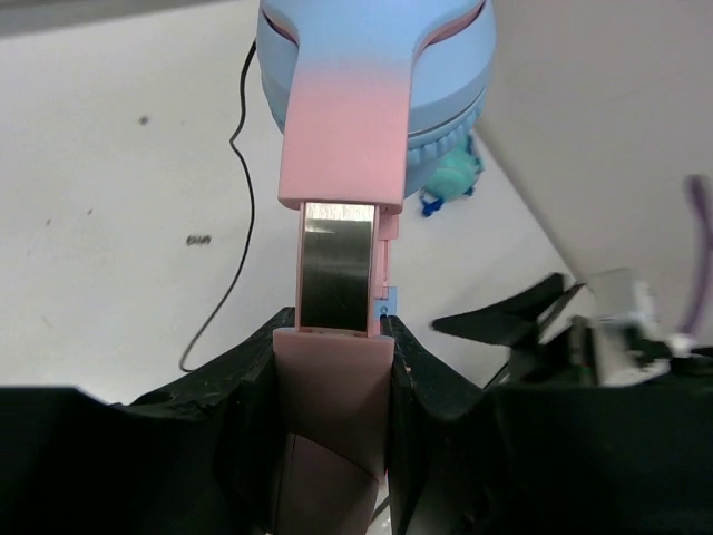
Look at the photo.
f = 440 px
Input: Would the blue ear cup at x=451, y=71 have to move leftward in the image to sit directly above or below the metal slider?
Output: yes
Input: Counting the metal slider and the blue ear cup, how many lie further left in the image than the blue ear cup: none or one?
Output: one
